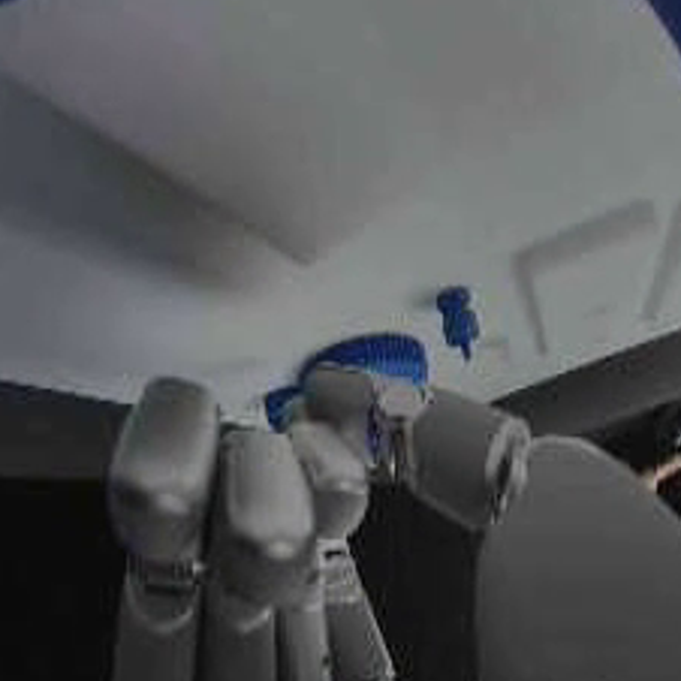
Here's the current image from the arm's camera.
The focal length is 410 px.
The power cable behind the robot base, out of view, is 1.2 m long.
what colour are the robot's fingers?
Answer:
Grey
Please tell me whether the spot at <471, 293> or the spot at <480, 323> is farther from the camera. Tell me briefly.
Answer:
The spot at <480, 323>, it's more distant.
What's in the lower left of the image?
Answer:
Robot fingers
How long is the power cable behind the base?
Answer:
The power cable is 1.2 m long.
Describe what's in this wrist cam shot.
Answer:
A grey robot hand is holding a ridged blue object against a pale surface, with a smaller blue part nearby.
